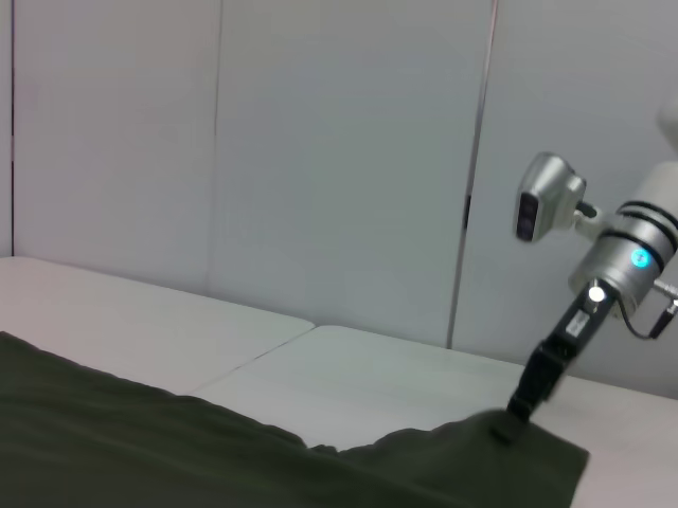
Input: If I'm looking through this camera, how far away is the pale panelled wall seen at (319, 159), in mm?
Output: 838 mm
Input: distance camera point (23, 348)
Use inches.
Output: 26.2 in
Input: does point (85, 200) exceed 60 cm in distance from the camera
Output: Yes
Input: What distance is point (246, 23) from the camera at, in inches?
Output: 33.6 in
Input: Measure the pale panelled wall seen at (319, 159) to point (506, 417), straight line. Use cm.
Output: 42.2 cm
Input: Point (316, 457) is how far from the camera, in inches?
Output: 18.8 in
